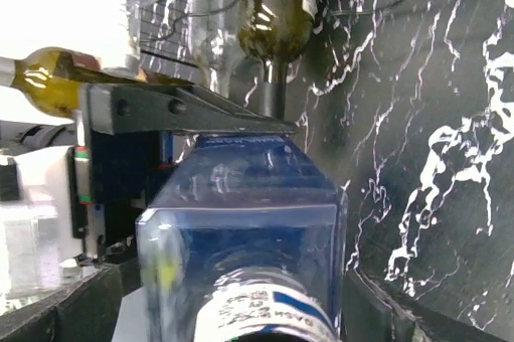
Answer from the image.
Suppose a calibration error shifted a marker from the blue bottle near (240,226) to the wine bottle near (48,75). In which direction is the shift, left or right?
left
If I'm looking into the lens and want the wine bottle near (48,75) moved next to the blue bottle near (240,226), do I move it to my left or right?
left
